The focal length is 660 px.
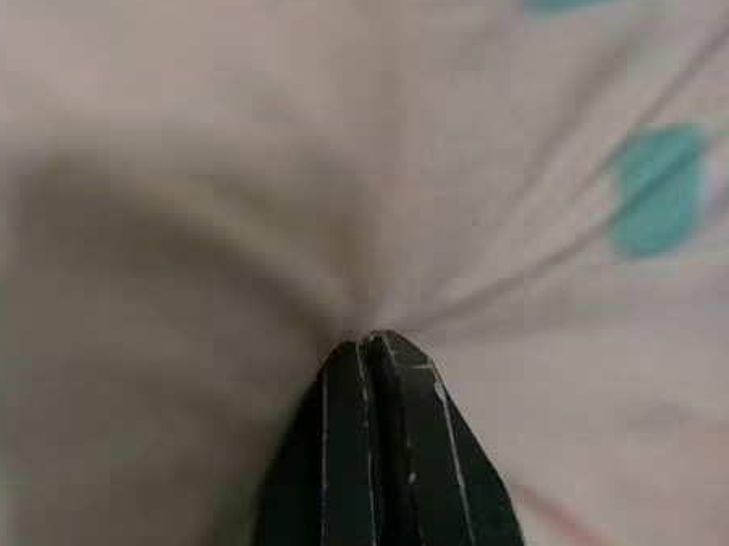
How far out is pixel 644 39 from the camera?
11.2 cm

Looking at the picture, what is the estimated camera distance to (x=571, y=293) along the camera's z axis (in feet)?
0.378

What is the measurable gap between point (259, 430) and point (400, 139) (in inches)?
1.86

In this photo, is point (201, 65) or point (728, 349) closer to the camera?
point (201, 65)

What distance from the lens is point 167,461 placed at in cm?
8.3

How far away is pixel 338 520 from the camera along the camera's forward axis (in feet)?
0.226

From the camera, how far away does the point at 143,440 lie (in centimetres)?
8.1

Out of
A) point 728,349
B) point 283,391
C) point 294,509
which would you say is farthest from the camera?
point 728,349

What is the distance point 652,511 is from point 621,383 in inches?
0.86

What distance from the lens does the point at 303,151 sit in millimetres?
87

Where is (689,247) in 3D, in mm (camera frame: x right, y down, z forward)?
(58, -5, 120)

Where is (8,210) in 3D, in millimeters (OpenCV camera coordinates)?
(-40, -7, 72)

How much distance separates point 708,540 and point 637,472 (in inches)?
0.72

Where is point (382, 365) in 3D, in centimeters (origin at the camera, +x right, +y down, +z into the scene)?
(0.2, 1.2, 8.9)

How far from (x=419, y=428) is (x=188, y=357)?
0.031 metres

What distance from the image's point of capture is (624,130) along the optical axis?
0.114 meters

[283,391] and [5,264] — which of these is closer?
[5,264]

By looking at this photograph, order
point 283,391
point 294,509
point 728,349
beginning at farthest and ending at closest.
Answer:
point 728,349 → point 283,391 → point 294,509

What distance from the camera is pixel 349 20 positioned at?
0.090 metres

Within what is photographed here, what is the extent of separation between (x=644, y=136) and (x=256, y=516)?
0.090m

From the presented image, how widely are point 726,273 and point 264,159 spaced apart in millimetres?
89

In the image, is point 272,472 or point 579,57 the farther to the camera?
point 579,57

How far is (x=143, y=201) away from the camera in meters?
0.076
